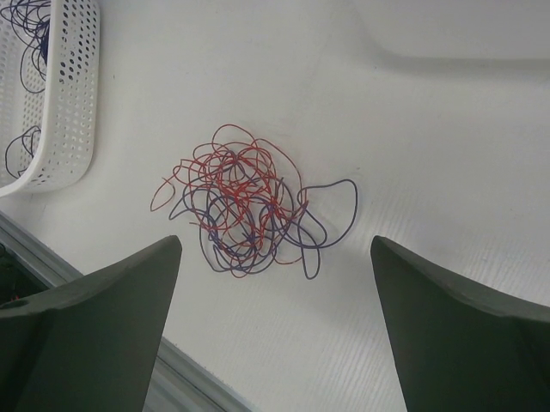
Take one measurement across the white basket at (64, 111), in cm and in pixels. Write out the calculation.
Physical size: about 21.2 cm
Edge pixels: (49, 21), (49, 190)
Apparent size = 190 - 21 = 169 px
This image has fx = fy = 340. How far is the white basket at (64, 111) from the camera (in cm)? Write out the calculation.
Distance = focal length * physical size / apparent size = 340 * 21.2 / 169 = 42.7 cm
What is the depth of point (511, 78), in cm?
27.8
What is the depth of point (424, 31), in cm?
30.5
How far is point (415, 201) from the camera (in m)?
0.30
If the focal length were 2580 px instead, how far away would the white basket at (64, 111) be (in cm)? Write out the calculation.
Distance = focal length * physical size / apparent size = 2580 * 21.2 / 169 = 323.6 cm
